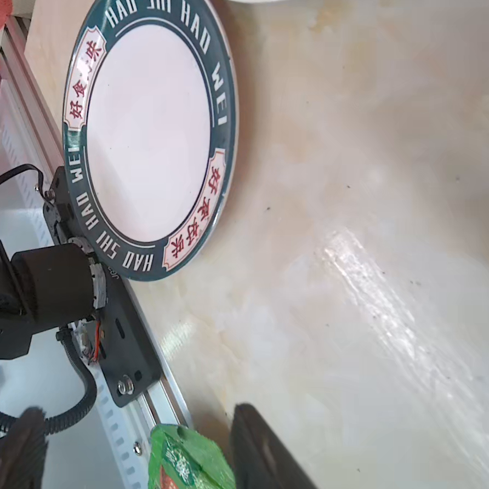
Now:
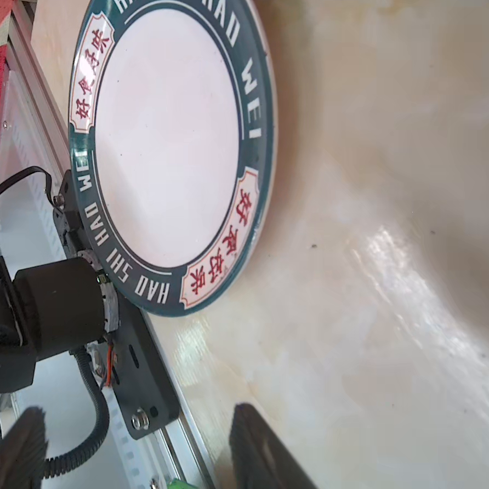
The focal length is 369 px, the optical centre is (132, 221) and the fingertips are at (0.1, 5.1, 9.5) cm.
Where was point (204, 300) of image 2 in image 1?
[183, 260]
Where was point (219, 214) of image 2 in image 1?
[194, 190]
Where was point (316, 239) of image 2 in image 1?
[270, 203]
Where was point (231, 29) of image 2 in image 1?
[203, 41]
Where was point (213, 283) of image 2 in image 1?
[190, 245]
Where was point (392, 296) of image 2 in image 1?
[323, 239]
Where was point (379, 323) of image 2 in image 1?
[315, 262]
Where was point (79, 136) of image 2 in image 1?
[72, 133]
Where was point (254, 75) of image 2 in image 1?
[221, 76]
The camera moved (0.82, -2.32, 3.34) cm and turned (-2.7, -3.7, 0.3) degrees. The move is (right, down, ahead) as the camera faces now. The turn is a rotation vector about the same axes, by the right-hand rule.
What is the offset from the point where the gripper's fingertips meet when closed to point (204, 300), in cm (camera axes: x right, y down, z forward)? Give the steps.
Same point in image 1: (183, 260)
Lens distortion: small
With the camera's turn undone = (183, 260) rotated by (2.7, 3.7, -0.3) degrees = (207, 242)
Disparity in y = 242 - 300 = -58 px
Pixels from centre = 242 - 221 = 21 px
Depth = (focal length · move down - pixels from centre · move ahead) / disparity = (369 · (-2.32) - 21 · 3.34) / (-58) = (-856.08 - 70.14) / (-58) = -926.22 / (-58) = 16.0 cm
Right of the camera ≈ 3.1 cm
Down from the camera ≈ 3.2 cm
From the fingertips = (right, down, depth) - fingertips = (3.1, 3.2, 16.0) - (0.1, 5.1, 9.5) = (3.0, -1.9, 6.5) cm
Between the fingers? no
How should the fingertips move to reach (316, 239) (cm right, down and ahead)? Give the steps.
Same point in image 1: (270, 203)
Lens distortion: small
With the camera's turn undone = (270, 203) rotated by (2.7, 3.7, -0.3) degrees = (298, 184)
Disparity in y = 184 - 239 = -55 px
Pixels from centre = 184 - 221 = -37 px
Depth = (focal length · move down - pixels from centre · move ahead) / disparity = (369 · (-2.32) - (-37) · 3.34) / (-55) = (-856.08 - (-123.58)) / (-55) = -732.5 / (-55) = 13.3 cm
Right of the camera = (x - centre x) · depth / focal length = (316 - 132) · 13.3 / 369 = 6.6 cm
Down from the camera = (y - centre y) · depth / focal length = (239 - 221) · 13.3 / 369 = 0.6 cm
From the fingertips = (right, down, depth) - fingertips = (6.6, 0.6, 13.3) - (0.1, 5.1, 9.5) = (6.5, -4.5, 3.8) cm
Between the fingers? no
